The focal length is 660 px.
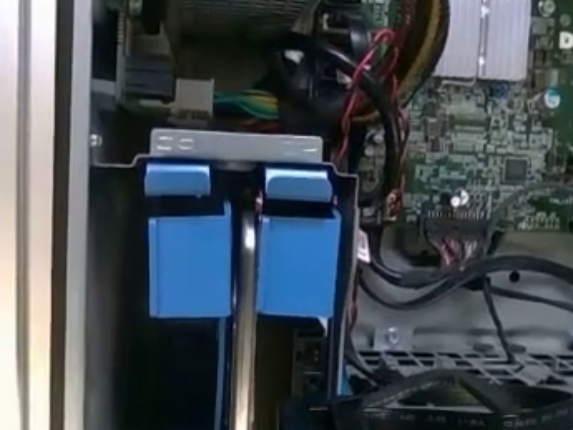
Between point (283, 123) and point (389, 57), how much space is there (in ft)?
0.150

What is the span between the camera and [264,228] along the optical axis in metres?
0.169

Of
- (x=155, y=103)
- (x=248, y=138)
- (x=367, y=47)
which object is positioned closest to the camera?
(x=248, y=138)

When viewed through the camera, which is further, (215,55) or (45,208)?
(45,208)

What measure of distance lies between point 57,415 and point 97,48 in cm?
9.0

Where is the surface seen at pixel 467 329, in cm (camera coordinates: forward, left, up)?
(33.1, -9.0, -5.7)

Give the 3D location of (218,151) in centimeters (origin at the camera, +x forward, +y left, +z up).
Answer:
(16.6, 1.7, 1.6)

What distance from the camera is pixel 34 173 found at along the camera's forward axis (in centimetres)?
31.3

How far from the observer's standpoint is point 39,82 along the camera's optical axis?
0.311 metres

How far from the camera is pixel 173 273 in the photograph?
16.7cm

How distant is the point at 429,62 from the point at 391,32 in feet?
0.059

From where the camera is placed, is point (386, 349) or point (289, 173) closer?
point (289, 173)

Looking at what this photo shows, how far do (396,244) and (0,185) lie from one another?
19.2 centimetres

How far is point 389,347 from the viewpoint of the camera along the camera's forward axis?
32.8 cm

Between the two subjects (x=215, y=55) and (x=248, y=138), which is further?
(x=215, y=55)

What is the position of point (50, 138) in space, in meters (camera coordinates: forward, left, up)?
(0.313, 0.113, 0.037)

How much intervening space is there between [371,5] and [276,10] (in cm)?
7.6

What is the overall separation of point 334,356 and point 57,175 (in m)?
0.087

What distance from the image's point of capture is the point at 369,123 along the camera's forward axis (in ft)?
0.858

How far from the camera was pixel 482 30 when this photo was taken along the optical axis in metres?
0.305

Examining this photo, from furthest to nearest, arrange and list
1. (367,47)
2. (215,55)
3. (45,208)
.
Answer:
(45,208)
(215,55)
(367,47)

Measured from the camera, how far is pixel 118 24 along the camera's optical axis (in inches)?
6.97

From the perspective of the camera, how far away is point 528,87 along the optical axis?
1.036ft
